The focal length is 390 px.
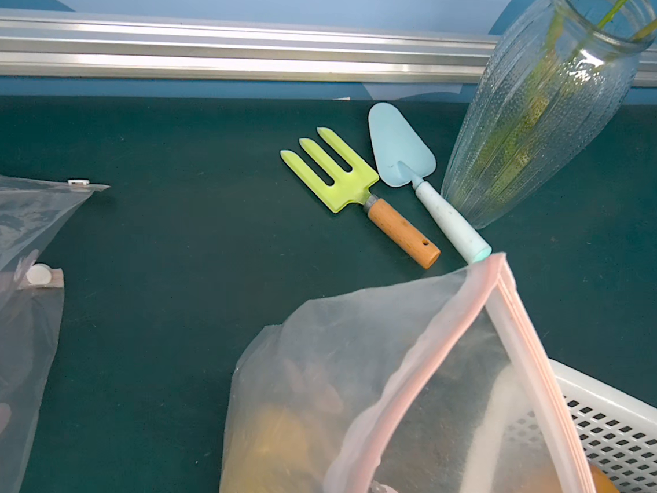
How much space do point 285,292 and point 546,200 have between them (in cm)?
31.4

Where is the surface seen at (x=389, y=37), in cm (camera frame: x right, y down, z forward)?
(6.2, -18.7, 41.2)

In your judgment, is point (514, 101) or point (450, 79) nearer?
point (514, 101)

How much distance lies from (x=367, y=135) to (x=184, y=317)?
0.843 ft

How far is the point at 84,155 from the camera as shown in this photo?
0.373 m

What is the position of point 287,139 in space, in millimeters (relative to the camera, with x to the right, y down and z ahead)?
(-40, -97, 418)

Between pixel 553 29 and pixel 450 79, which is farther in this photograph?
pixel 450 79

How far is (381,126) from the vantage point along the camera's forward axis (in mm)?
425

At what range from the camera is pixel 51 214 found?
0.329m

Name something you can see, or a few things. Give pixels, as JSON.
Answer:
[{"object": "open zipper bag", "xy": [437, 408]}]

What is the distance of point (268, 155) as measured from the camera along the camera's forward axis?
1.330 ft

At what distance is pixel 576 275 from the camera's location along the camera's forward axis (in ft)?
1.311

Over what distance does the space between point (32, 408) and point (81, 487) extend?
0.063 metres

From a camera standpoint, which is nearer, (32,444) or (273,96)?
(32,444)

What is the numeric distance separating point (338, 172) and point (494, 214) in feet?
0.522

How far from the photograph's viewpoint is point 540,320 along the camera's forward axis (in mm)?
368

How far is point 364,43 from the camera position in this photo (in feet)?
1.320

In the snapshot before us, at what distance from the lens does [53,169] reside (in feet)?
1.188
